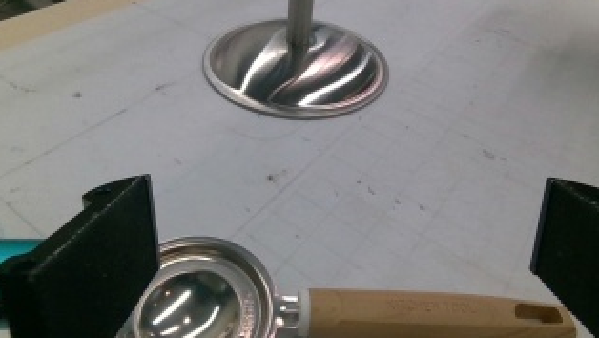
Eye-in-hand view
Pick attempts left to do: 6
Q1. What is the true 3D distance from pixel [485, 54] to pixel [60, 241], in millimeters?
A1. 393 mm

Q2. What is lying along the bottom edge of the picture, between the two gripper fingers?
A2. It is a metal scoop or ladle-like kitchen tool with a wooden handle.

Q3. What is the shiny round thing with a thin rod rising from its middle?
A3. It looks like a round metal base or stand with an upright rod.

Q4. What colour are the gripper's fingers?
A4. Black.

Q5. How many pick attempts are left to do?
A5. There are 6 pick attempts left to do.

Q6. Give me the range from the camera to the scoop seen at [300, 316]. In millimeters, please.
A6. 165 mm

